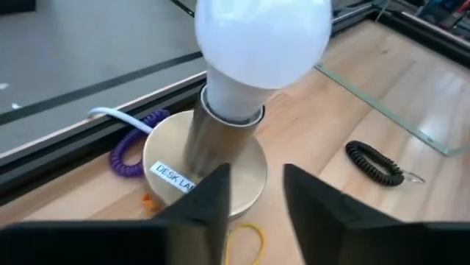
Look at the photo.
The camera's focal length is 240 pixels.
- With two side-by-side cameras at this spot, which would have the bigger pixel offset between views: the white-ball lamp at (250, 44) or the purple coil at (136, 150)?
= the white-ball lamp
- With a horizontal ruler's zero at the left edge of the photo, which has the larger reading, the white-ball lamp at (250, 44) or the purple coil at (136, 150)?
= the white-ball lamp
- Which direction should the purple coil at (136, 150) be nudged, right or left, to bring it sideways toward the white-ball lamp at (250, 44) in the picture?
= right
